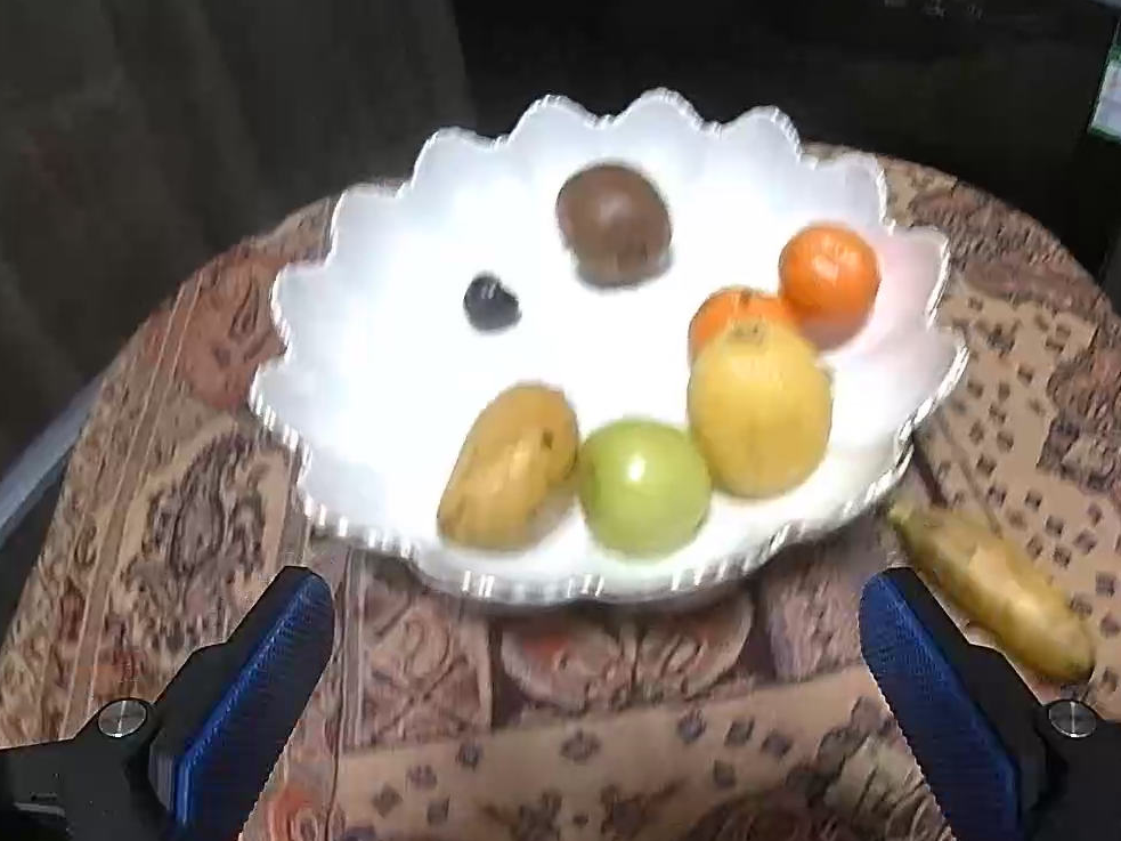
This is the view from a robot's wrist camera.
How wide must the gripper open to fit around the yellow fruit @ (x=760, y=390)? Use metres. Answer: 0.050 metres
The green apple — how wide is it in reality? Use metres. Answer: Around 0.045 metres, I'd say.
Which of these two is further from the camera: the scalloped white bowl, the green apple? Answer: the scalloped white bowl
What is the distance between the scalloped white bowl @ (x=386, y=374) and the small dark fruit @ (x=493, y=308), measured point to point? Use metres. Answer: I'd say 0.061 metres.
